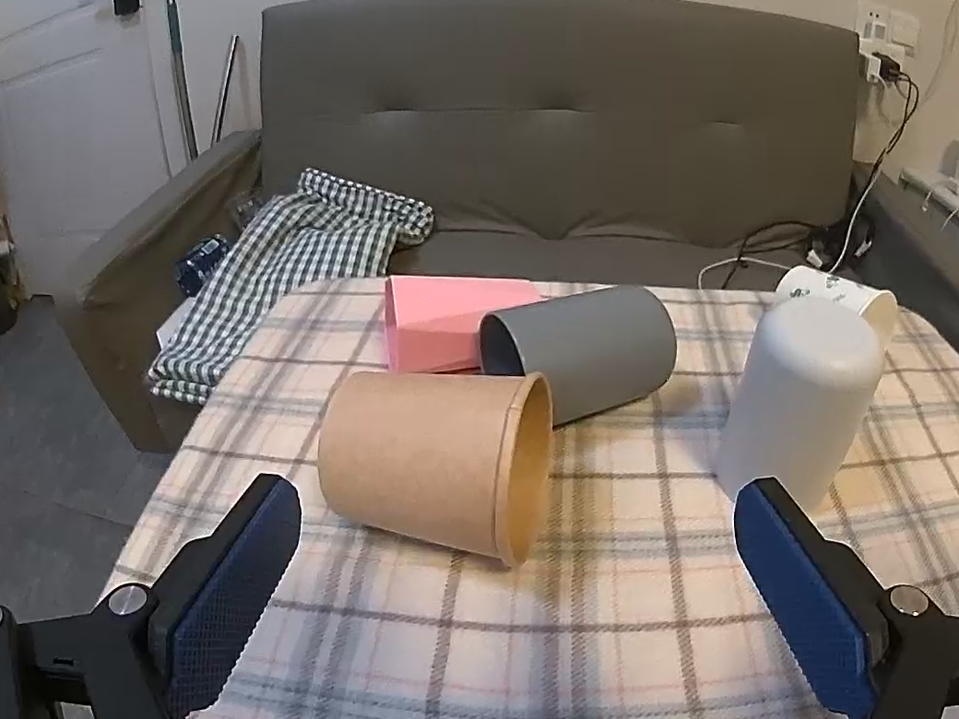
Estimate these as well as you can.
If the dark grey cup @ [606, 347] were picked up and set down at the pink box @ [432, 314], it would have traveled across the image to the left.
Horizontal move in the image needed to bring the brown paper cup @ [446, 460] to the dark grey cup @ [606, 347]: right.
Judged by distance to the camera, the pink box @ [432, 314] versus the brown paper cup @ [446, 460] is farther.
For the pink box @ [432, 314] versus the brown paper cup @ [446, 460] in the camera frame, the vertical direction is up.
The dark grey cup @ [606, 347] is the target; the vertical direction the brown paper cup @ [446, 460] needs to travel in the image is up.
